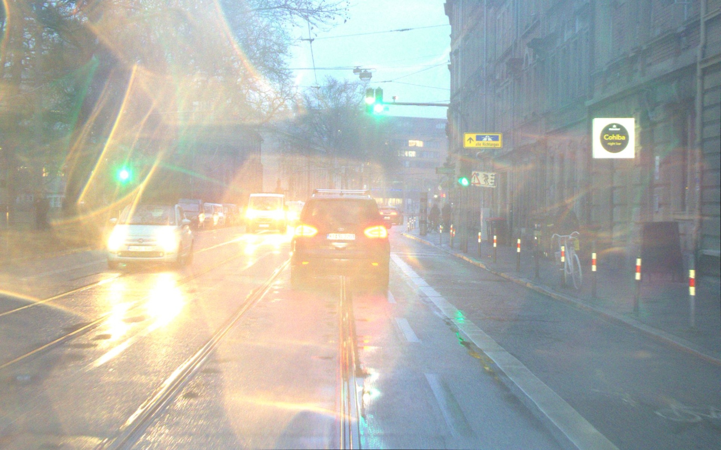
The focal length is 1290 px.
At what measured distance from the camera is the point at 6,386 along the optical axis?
34.2 ft

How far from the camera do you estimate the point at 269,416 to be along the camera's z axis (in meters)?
9.24

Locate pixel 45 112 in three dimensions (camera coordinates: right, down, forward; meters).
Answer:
(-16.67, -5.73, 68.54)

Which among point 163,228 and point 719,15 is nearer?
point 719,15

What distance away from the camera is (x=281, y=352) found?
1335cm

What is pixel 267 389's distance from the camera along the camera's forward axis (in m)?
10.6

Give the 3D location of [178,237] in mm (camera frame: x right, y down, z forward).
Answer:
(-4030, 374, 28844)

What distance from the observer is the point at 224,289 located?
2225cm

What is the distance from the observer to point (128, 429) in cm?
863

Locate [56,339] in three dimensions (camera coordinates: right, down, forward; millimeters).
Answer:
(-3284, 1286, 14025)

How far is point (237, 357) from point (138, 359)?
1.07 m

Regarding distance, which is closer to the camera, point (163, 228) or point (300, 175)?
point (300, 175)

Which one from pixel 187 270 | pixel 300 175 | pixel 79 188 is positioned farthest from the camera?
pixel 79 188

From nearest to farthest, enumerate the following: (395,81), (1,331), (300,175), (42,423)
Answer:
(42,423), (1,331), (300,175), (395,81)

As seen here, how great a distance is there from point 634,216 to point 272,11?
16.6 m

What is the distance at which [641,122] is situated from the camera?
1147 inches

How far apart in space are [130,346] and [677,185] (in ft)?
53.5

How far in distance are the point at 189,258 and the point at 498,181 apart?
78.2 ft

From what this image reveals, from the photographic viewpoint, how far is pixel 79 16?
36525 mm

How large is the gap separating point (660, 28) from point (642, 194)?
4127 millimetres

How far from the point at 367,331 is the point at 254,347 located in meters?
9.29

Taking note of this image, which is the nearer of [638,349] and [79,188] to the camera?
[638,349]

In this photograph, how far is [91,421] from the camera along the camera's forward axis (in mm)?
8851
